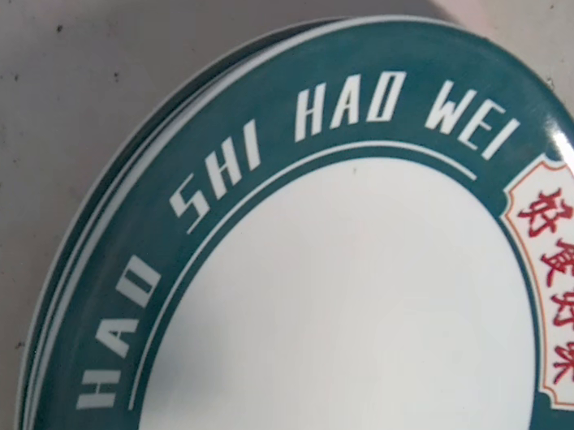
Estimate depth: the surface at (354, 40). 12.3 centimetres
Camera-to-surface at (409, 97) range? 13.9 centimetres
How far back from the lens is the surface at (75, 195)? 12.1 centimetres
I'd like the distance from the camera to the surface at (384, 371). 16.1 centimetres
the depth at the surface at (443, 344)? 17.1 centimetres
What's the depth of the surface at (34, 303) in this frame? 11.5 centimetres
What's the length of the vector from the surface at (75, 195) to the surface at (443, 344)? 11.3 centimetres
how far away is the surface at (519, 212) from the camera in this shot 16.9 centimetres
